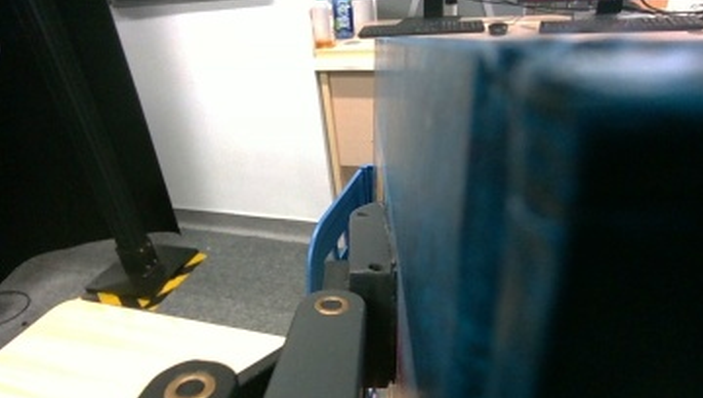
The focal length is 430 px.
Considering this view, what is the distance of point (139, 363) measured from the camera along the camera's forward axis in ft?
1.61

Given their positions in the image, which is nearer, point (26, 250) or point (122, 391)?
point (122, 391)

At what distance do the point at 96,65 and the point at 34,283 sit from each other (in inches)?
36.03

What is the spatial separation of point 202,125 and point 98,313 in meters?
1.19

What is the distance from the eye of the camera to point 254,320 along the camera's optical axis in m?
1.35

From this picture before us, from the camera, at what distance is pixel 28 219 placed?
148.2cm

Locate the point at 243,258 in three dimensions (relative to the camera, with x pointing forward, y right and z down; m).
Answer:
(1.664, -0.420, 0.233)

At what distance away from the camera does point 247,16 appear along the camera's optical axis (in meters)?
1.40

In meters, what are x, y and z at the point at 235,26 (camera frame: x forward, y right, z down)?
(1.426, -0.382, -0.570)

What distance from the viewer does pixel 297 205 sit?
1707 mm

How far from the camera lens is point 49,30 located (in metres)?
1.22

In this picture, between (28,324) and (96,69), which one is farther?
(28,324)

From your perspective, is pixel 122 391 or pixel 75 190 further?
pixel 75 190

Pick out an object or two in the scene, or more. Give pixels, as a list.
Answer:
- blue cover (500,250)

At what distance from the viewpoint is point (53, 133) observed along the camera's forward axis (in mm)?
1396

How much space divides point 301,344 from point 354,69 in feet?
4.49

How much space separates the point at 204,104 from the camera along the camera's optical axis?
5.292 ft

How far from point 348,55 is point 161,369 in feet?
3.62
